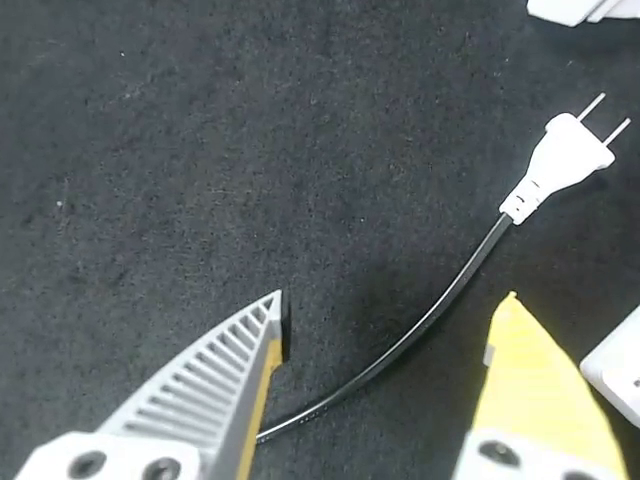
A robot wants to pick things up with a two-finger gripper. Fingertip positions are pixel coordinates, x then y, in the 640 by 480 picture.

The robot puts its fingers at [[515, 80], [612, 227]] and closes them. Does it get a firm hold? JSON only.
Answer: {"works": true}

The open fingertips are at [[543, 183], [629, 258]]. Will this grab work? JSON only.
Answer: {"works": false, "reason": "finger_hits_object"}

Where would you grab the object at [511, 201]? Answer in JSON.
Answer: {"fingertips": [[509, 100], [606, 217]]}

